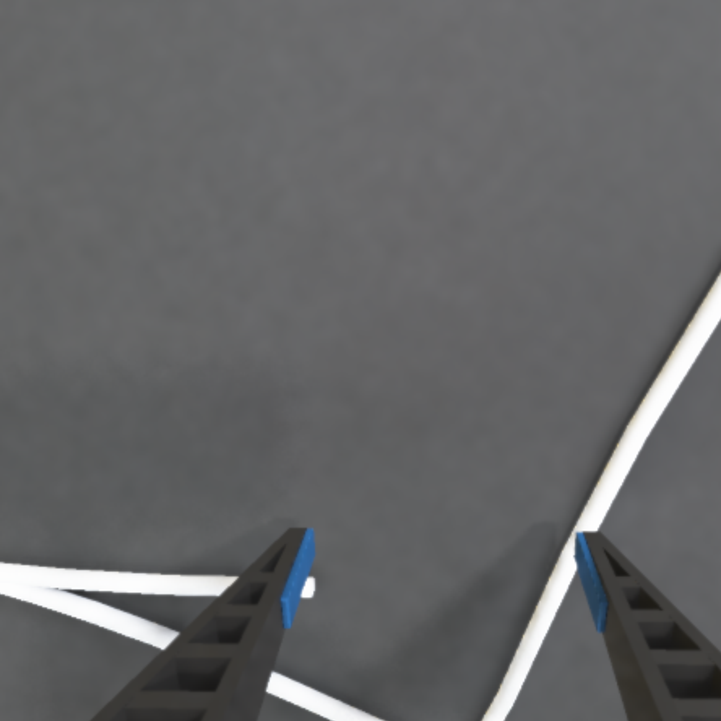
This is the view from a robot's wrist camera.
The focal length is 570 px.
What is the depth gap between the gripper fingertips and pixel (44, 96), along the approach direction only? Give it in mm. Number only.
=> 24
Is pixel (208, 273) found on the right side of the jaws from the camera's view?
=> No
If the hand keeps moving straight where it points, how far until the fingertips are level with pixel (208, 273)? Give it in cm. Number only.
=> 2.1
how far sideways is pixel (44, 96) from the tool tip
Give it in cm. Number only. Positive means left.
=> +9.7
